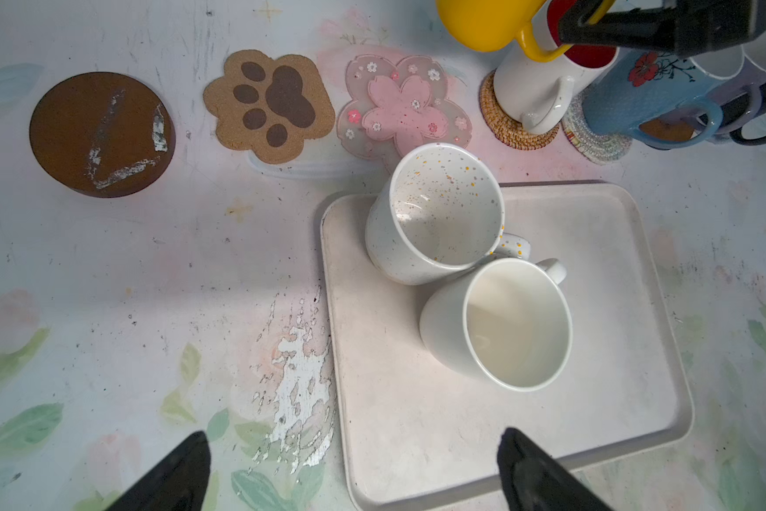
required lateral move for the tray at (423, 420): right
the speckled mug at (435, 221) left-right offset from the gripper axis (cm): right: 8
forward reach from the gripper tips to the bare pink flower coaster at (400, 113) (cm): 30
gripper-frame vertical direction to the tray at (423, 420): down
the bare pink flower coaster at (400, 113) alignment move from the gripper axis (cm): right: 5, then up: 8
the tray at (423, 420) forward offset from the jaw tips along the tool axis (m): 0.12
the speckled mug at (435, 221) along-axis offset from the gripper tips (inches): 9
